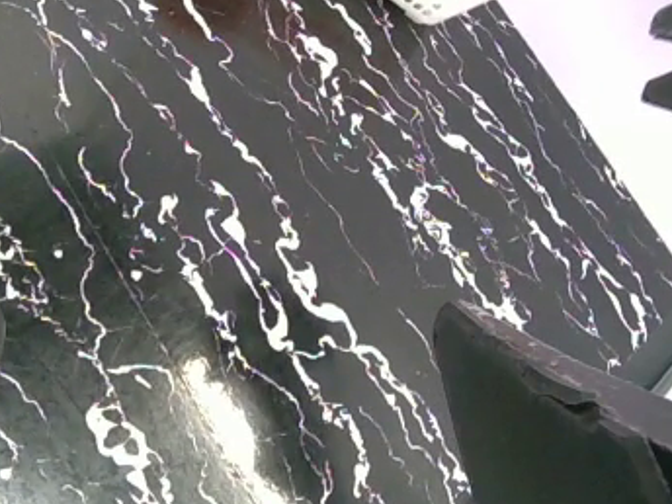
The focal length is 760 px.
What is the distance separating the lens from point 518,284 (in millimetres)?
642

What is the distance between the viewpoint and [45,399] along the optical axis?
395mm

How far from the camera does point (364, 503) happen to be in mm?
486

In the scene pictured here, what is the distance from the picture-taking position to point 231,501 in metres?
0.436

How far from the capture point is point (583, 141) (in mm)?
771

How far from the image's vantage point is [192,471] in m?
0.428

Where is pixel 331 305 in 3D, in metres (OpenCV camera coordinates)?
(-0.005, 0.036, 0.526)

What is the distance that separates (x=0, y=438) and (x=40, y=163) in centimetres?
16.4

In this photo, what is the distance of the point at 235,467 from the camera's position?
1.459 ft

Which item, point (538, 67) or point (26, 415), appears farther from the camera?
point (538, 67)

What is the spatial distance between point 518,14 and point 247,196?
417 mm

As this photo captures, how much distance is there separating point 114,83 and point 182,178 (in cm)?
8.0

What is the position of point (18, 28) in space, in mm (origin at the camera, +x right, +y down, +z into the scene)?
(-205, -145, 465)

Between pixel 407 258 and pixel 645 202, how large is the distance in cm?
32.7

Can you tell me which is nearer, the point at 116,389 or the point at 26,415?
the point at 26,415

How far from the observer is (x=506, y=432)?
0.123 m

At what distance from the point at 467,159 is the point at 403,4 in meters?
0.148

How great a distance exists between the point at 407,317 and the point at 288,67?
0.210 metres

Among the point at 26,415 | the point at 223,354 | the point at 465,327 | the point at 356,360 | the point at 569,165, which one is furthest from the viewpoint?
the point at 569,165

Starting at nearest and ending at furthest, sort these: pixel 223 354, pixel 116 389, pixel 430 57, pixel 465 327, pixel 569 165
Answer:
1. pixel 465 327
2. pixel 116 389
3. pixel 223 354
4. pixel 430 57
5. pixel 569 165

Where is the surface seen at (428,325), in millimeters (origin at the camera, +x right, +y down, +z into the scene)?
(65, 53, 570)

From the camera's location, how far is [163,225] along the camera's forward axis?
0.474m

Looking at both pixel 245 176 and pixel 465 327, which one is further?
pixel 245 176
